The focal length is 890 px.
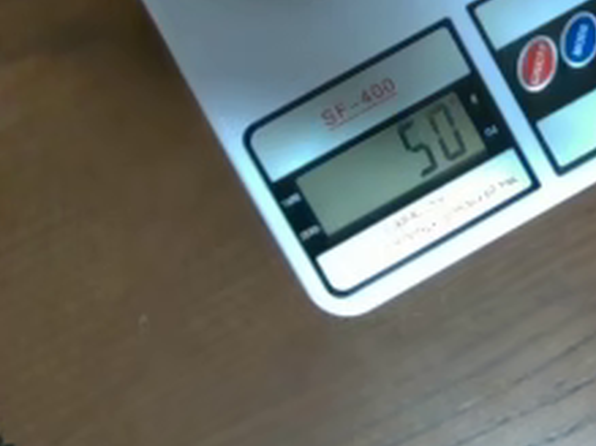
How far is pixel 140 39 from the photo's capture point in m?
0.279

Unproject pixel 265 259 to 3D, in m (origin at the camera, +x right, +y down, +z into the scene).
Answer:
(-0.009, 0.011, 0.272)

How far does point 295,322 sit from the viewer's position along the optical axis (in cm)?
27.0

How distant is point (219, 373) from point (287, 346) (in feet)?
0.071

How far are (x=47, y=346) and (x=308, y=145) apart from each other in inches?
3.96

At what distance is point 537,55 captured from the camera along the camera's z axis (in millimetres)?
243

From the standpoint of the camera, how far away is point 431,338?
0.264 meters

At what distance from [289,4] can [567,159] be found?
0.295 ft

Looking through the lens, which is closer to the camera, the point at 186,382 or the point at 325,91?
the point at 325,91

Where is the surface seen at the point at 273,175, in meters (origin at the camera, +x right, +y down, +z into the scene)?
(-0.006, -0.013, 0.251)

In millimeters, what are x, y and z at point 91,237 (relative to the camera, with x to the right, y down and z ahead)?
(-60, 4, 279)

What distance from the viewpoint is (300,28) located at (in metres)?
0.248

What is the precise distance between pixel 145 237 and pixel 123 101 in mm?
42

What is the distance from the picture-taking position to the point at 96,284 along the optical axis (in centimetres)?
27.9

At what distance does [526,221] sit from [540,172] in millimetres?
20

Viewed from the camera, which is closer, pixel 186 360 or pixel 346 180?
pixel 346 180

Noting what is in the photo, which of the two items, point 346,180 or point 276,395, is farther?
point 276,395

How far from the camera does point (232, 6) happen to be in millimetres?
251

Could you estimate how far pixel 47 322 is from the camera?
28.1 centimetres

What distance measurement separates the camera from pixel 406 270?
0.821 ft

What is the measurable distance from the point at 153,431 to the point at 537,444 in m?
0.114
